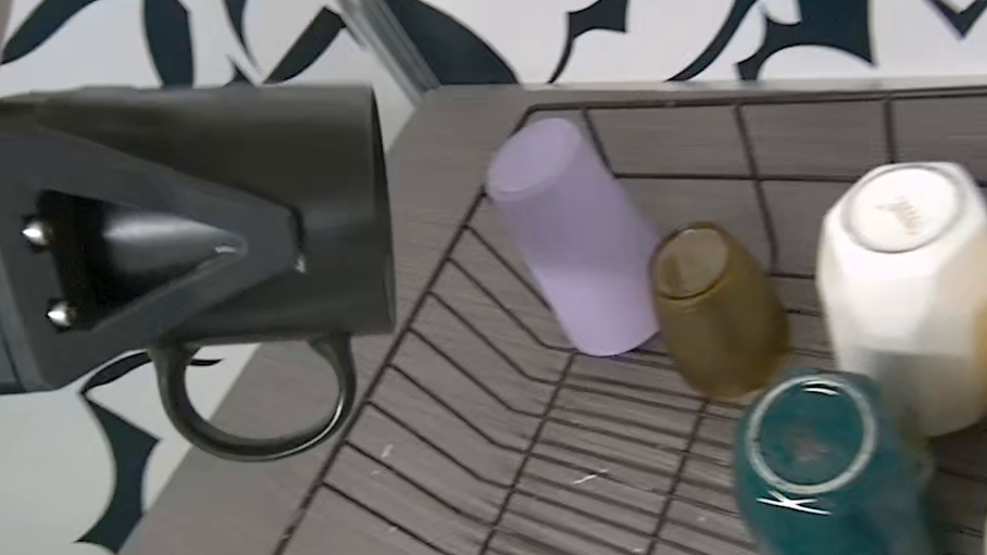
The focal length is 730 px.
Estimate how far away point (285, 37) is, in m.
0.77
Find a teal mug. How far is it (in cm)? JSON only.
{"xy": [833, 476], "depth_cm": 26.4}
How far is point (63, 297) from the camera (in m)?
0.20
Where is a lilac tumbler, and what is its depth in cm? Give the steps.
Position in the image: (586, 241)
Endpoints: (520, 129), (644, 340)
Span in pixels = √((644 − 520)² + (340 − 129)²) = 245 px
Physical span ≈ 14.5 cm
Depth = focal length × physical span / span in pixels = 730 × 14.5 / 245 = 43.2 cm
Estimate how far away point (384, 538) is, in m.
0.54
